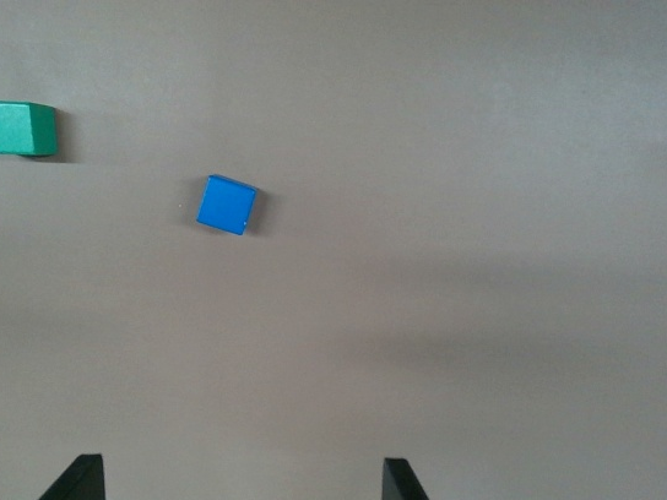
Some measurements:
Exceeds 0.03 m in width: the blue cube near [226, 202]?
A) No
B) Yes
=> B
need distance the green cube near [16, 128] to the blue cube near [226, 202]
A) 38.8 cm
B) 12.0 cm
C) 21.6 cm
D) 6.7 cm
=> C
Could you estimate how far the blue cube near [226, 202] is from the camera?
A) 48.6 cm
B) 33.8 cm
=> A
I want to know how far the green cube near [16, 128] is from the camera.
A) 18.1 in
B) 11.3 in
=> A
